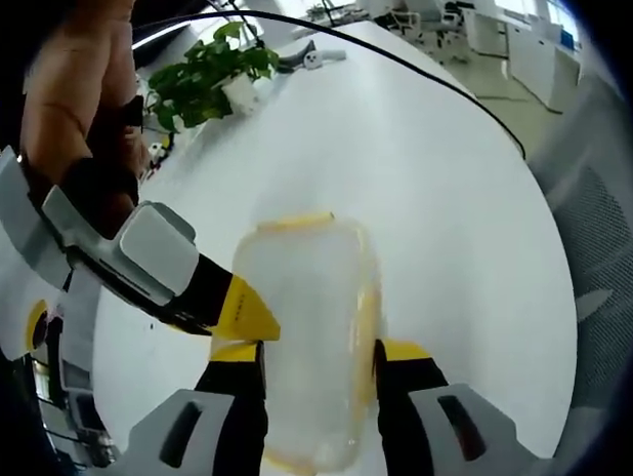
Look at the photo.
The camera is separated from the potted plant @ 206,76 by thirty-five centimetres.
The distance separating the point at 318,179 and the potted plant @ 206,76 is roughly forty centimetres.
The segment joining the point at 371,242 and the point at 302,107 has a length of thirty-five centimetres.
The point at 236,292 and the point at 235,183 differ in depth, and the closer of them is the point at 236,292.
